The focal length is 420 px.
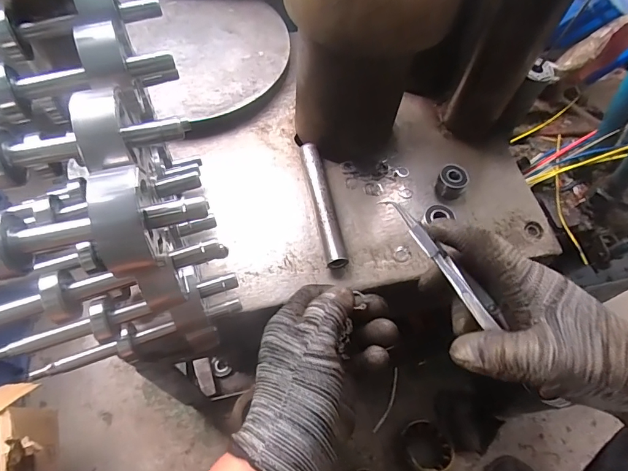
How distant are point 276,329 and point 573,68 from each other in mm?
583

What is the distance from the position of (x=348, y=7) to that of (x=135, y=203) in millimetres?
212

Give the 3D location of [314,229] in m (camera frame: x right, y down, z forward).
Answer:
(0.001, -0.006, 0.423)

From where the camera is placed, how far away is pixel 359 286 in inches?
15.49

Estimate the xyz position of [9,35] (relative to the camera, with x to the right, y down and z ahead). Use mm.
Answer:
(-184, -121, 251)

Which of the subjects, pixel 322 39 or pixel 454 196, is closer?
pixel 322 39

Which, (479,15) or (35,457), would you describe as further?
(35,457)

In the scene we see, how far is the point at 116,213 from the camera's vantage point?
18.0cm

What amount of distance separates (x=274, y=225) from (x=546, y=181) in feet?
1.296

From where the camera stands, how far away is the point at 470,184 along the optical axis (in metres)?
0.459

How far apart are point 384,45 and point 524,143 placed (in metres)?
0.411

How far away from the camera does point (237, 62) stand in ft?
1.650

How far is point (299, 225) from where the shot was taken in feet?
1.393

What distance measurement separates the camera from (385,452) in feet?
2.361

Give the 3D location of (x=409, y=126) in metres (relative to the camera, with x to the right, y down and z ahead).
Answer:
(0.115, -0.130, 0.496)

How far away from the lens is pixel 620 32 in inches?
23.19

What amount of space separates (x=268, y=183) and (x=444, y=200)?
7.59 inches

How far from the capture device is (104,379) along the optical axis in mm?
759

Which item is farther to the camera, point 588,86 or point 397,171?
point 588,86

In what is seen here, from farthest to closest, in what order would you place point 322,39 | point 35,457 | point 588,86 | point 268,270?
point 588,86 → point 35,457 → point 268,270 → point 322,39

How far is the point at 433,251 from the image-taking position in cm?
29.6

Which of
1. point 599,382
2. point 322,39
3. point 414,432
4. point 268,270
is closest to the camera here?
point 599,382

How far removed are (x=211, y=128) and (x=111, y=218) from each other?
32.2 centimetres
